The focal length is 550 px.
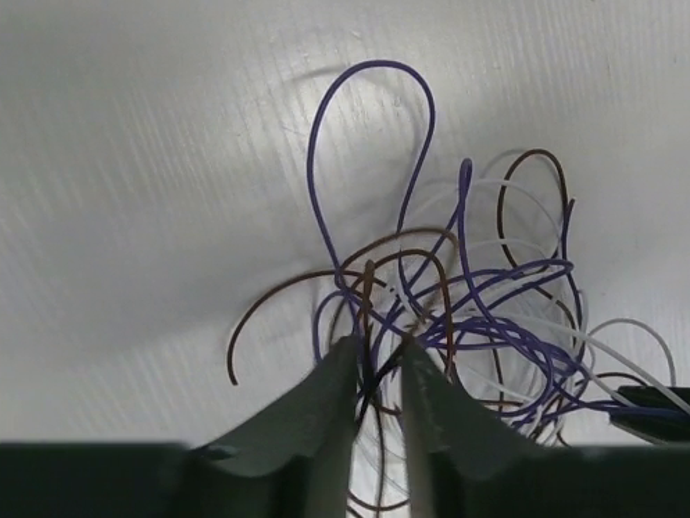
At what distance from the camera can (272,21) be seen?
177 mm

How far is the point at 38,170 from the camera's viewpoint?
0.168 metres

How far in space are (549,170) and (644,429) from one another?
0.339ft

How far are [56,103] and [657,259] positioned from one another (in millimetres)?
243

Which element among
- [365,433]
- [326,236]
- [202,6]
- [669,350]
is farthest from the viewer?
[669,350]

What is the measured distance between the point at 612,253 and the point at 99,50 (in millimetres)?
209

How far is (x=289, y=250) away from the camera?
194 millimetres

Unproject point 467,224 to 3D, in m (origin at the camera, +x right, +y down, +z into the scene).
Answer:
(0.046, -0.013, 0.210)

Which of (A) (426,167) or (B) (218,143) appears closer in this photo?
(B) (218,143)

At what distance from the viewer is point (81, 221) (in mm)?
174

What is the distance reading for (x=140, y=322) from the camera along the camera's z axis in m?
0.186

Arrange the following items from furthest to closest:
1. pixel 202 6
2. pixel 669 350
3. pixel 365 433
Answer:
pixel 669 350 > pixel 365 433 > pixel 202 6

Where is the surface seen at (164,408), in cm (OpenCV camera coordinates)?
(-6.6, 5.4, 19.4)

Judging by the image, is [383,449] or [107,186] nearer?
[107,186]

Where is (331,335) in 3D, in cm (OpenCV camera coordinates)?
(-0.7, 2.9, 20.5)

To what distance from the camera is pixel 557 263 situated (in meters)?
0.225

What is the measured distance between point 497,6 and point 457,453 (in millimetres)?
175

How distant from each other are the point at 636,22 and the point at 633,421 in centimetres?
15.3

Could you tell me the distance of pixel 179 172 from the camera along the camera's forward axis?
0.587 ft

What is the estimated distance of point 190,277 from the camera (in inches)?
7.36

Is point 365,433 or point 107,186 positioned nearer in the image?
point 107,186

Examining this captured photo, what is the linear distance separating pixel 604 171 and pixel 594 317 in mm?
65

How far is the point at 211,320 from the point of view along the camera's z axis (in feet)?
0.630
